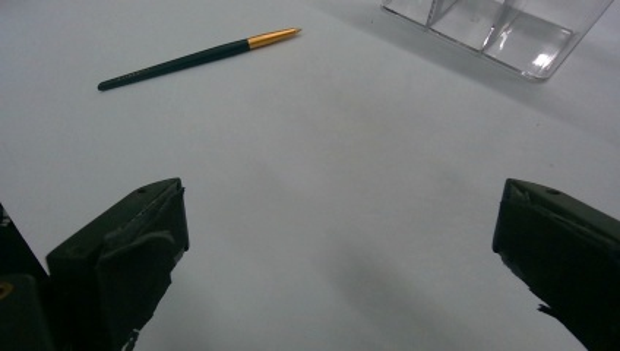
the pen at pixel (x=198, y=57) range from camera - 22.5 cm.
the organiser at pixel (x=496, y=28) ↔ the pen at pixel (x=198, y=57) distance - 20.3 cm.
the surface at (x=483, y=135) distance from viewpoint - 18.5 cm.
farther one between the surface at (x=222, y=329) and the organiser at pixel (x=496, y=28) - The organiser at pixel (x=496, y=28).
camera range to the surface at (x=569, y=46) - 20.8 cm.
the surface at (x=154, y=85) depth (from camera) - 22.2 cm.
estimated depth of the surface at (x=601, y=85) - 19.7 cm.
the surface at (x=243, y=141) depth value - 19.4 cm.
